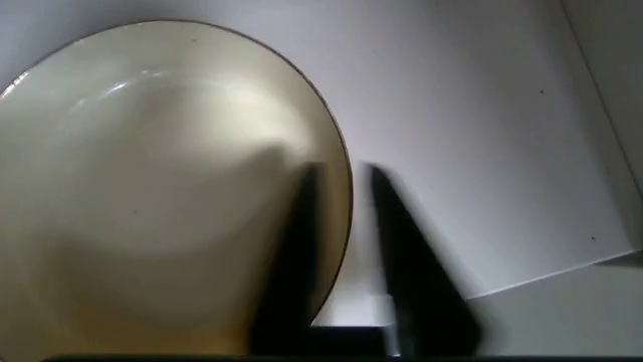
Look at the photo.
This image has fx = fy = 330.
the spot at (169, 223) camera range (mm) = 159
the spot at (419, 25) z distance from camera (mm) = 178
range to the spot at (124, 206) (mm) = 158
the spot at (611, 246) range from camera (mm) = 163
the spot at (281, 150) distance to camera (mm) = 155
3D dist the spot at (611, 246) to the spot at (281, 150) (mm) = 171
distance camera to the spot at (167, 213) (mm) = 159
